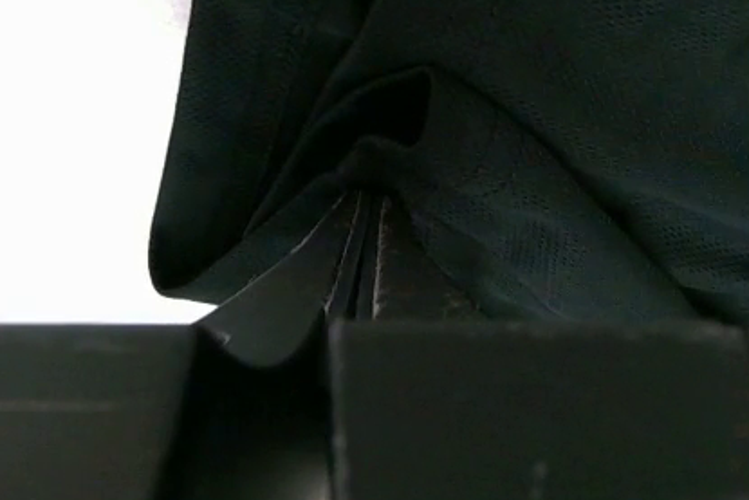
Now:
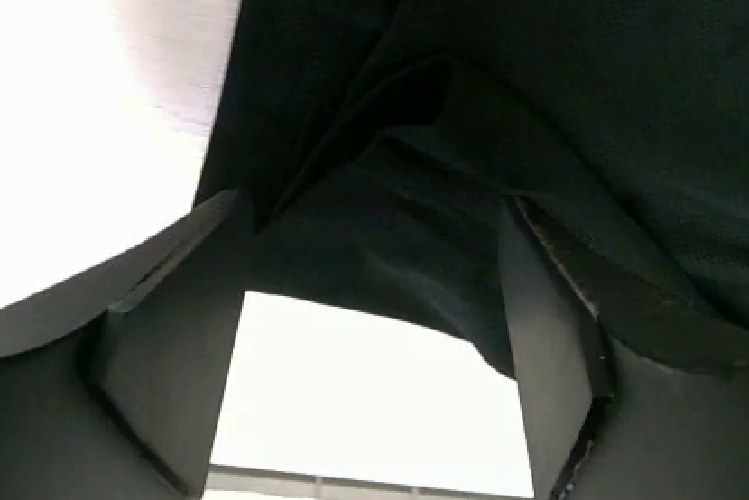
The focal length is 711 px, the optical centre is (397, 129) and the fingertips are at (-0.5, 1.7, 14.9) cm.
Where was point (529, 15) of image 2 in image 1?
[514, 23]
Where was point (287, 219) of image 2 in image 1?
[254, 235]
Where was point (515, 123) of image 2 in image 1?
[498, 137]
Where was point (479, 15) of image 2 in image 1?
[458, 24]
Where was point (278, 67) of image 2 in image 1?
[237, 79]
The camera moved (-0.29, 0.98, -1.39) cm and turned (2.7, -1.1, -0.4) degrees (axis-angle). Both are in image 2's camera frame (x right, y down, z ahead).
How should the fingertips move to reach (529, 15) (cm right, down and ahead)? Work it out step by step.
Same point in image 1: (514, 23)
Lens distortion: small
Corrected for the turn = (514, 23) rotated by (-2.7, 1.1, 0.4) degrees = (528, 58)
Shift in y = 58 − 15 = 43 px
Pixels from centre = 58 − 129 = -71 px
Depth = (focal length × move down − pixels from centre × move ahead) / shift = (711 × 0.98 − (-71) × (-1.39)) / 43 = (696.78 − 98.69) / 43 = 598.09 / 43 = 13.9 cm
Right of the camera = (x − centre x) × depth / focal length = (529 − 397) × 13.9 / 711 = 2.6 cm
Down from the camera = (y − centre y) × depth / focal length = (15 − 129) × 13.9 / 711 = -2.2 cm
From the fingertips = (right, down, depth) − fingertips = (2.6, -2.2, 13.9) − (-0.5, 1.7, 14.9) = (3.1, -3.9, -1.0) cm
Would closing now pinch that exact spot? no
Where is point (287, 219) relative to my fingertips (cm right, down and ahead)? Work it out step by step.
Same point in image 1: (254, 235)
Lens distortion: small
Corrected for the turn = (254, 235) rotated by (-2.7, 1.1, 0.4) degrees = (266, 268)
Shift in y = 268 − 219 = 49 px
Pixels from centre = 268 − 129 = 139 px
Depth = (focal length × move down − pixels from centre × move ahead) / shift = (711 × 0.98 − 139 × (-1.39)) / 49 = (696.78 − (-193.21)) / 49 = 889.99 / 49 = 18.2 cm
Right of the camera = (x − centre x) × depth / focal length = (287 − 397) × 18.2 / 711 = -2.8 cm
Down from the camera = (y − centre y) × depth / focal length = (219 − 129) × 18.2 / 711 = 2.3 cm
From the fingertips = (right, down, depth) − fingertips = (-2.8, 2.3, 18.2) − (-0.5, 1.7, 14.9) = (-2.3, 0.6, 3.3) cm
Would closing now pinch that exact spot? no
